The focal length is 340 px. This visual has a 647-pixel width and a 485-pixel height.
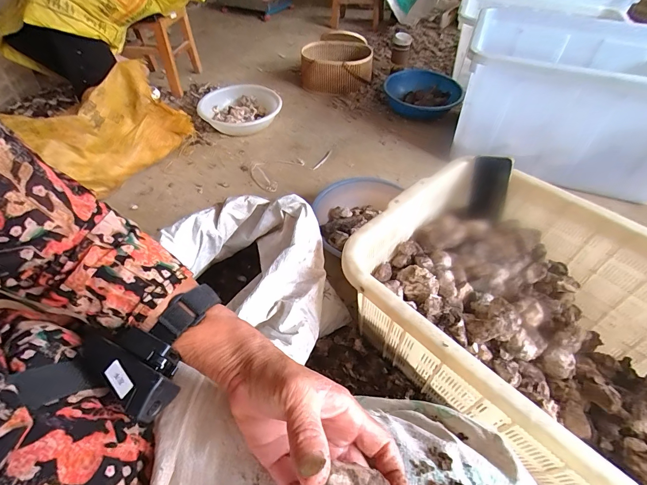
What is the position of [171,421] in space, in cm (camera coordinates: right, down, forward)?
(-11.7, 13.8, 25.8)

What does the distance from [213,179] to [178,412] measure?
95.1cm

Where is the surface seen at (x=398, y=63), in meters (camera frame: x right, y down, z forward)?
(0.352, -0.844, 1.586)

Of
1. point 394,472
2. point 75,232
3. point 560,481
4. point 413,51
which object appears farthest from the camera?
point 413,51

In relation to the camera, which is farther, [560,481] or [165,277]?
[560,481]

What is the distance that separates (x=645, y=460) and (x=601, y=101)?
2.690 feet

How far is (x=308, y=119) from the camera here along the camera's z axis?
4.489ft

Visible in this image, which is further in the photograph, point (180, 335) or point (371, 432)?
point (180, 335)

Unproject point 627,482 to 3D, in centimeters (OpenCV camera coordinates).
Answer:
(31.3, 24.7, 34.5)

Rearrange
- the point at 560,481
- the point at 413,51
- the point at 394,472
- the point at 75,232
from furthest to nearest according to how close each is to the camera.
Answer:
the point at 413,51, the point at 560,481, the point at 75,232, the point at 394,472

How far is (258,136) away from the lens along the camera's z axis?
1330 mm

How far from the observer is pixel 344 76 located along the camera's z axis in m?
1.43

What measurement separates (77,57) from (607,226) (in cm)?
151.4

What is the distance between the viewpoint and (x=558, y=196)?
653mm

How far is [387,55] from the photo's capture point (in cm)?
174.0

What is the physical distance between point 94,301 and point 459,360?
15.96 inches

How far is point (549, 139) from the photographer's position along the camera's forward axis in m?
1.00

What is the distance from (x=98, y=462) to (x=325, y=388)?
148 millimetres

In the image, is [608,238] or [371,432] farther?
[608,238]

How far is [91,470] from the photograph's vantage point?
20.4 cm

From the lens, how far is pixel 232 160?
3.869 ft

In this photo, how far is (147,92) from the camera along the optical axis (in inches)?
41.41

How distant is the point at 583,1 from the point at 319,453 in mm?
1966
